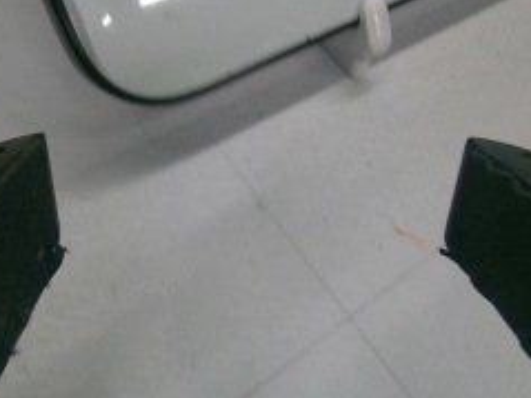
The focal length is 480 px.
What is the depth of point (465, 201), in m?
0.091
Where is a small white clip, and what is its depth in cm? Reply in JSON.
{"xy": [361, 45], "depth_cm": 19.4}
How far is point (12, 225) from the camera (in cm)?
8.0
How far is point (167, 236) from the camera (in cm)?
16.4
